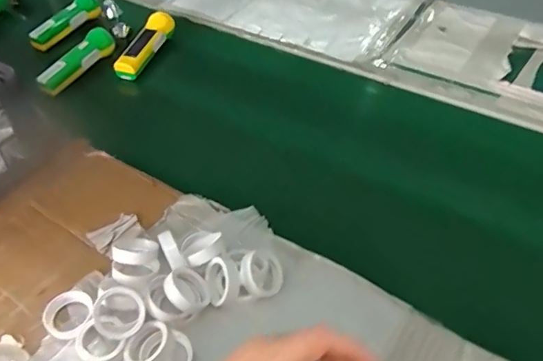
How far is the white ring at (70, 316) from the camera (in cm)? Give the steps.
Edges: (83, 291), (50, 335)
Actual span ~ 6.2 cm
Apparent span = sqrt((83 - 50)**2 + (335 - 291)**2) = 55 px
Focal length ~ 450 px
Depth = focal length * actual span / apparent span = 450 * 6.2 / 55 = 50.7 cm
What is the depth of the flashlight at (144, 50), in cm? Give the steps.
Edges: (169, 14), (120, 78)
Actual span ~ 15.0 cm
Apparent span = sqrt((169 - 120)**2 + (78 - 14)**2) = 81 px
Depth = focal length * actual span / apparent span = 450 * 15.0 / 81 = 83.3 cm
